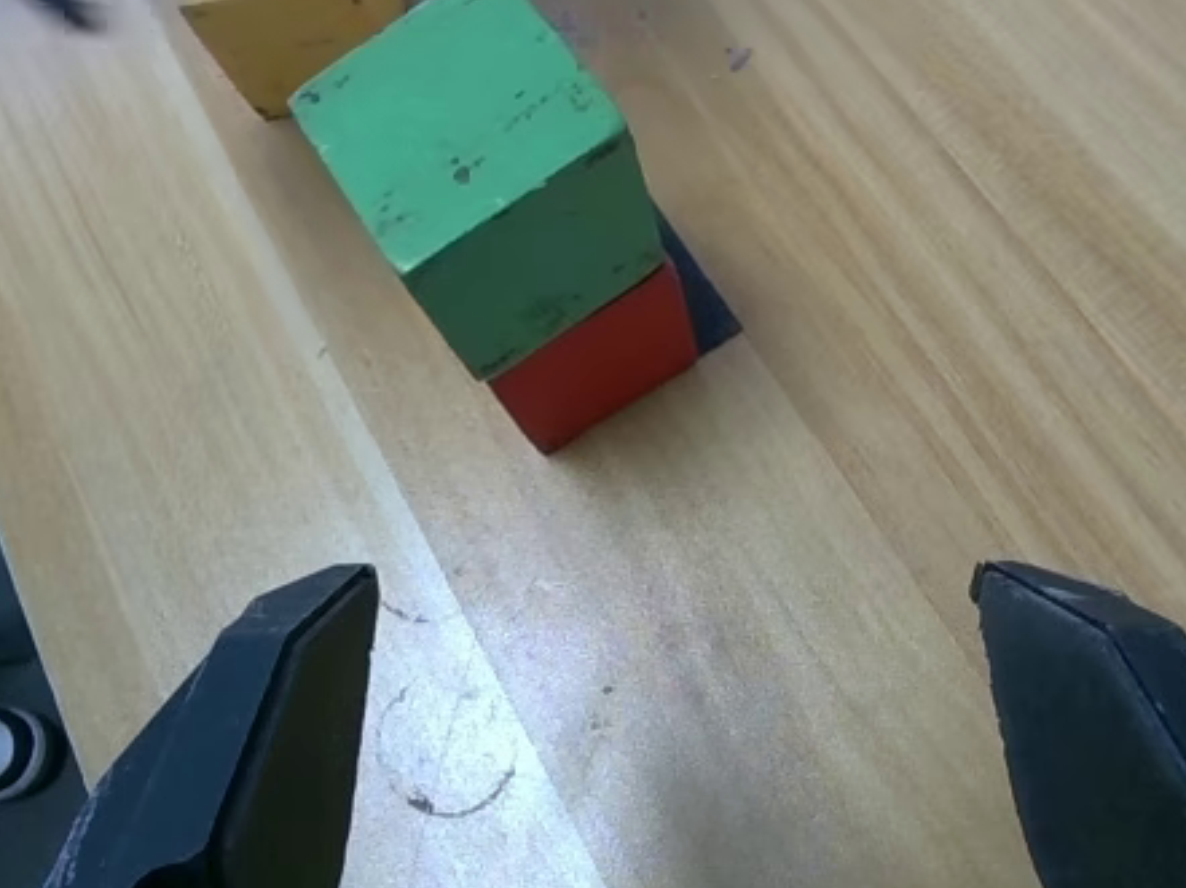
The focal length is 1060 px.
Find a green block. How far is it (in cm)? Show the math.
Location: (476, 146)
Endpoints: (394, 25), (591, 313)
Span in the image = √((591 − 394)² + (313 − 25)²) = 349 px
Actual span ≈ 5.4 cm
Depth = focal length × actual span / span in the image = 1060 × 5.4 / 349 = 16.4 cm
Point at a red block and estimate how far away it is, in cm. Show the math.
Location: (637, 342)
Endpoints: (515, 423), (686, 308)
Span in the image = √((686 − 515)² + (423 − 308)²) = 206 px
Actual span ≈ 3.9 cm
Depth = focal length × actual span / span in the image = 1060 × 3.9 / 206 = 20.1 cm
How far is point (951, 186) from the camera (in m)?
0.22
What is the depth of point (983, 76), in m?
0.23
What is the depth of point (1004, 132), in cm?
22.4
